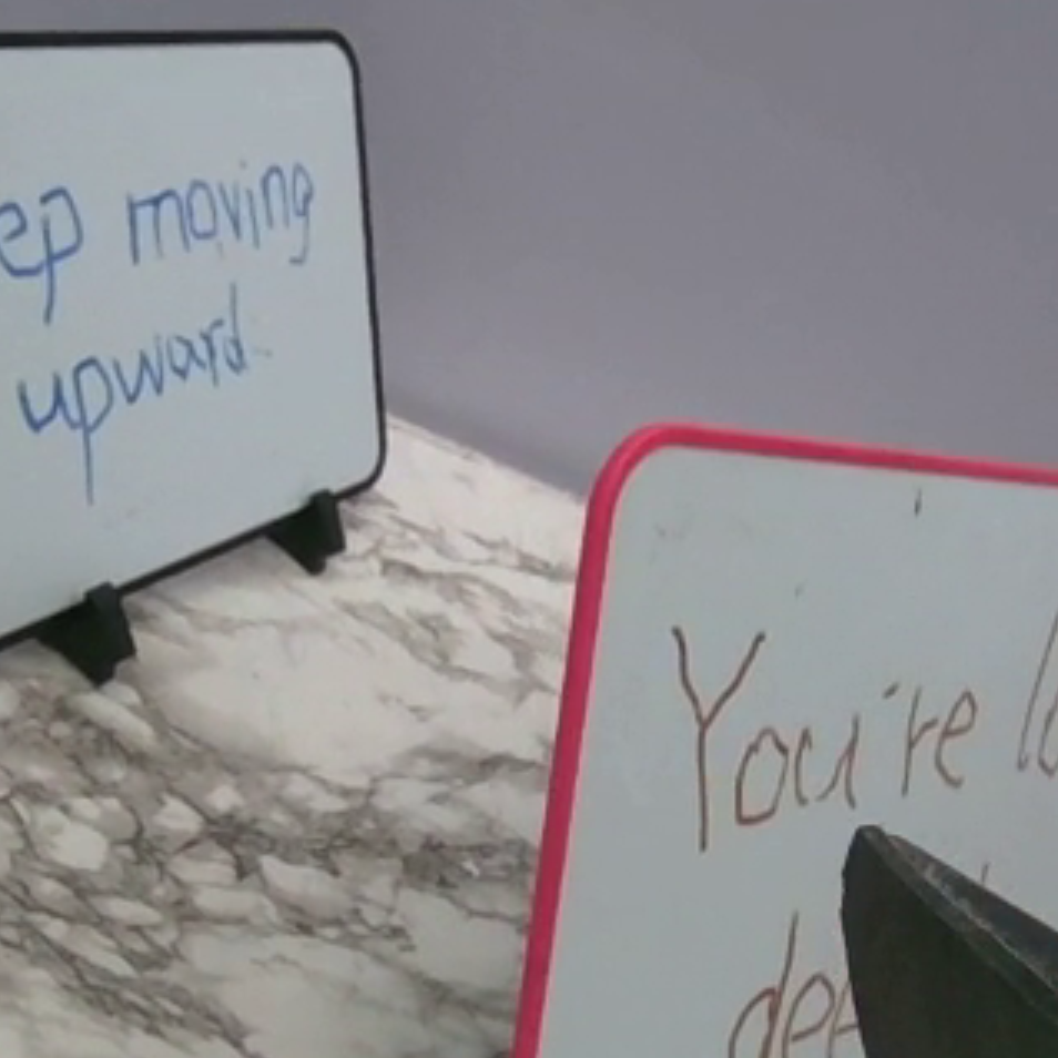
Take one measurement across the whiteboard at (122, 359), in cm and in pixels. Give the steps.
Actual span ≈ 20.5 cm
Edge pixels: (54, 38), (168, 572)
Span in pixels = sqrt((168 - 54)^2 + (572 - 38)^2) = 546 px
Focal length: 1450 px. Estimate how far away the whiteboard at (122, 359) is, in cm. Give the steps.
Distance = focal length * actual span / span in pixels = 1450 * 20.5 / 546 = 54.4 cm
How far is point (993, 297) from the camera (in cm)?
81.3
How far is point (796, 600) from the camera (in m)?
0.423
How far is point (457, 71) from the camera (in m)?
0.695
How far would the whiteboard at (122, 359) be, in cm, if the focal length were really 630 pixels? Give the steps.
Distance = focal length * actual span / span in pixels = 630 * 20.5 / 546 = 23.7 cm
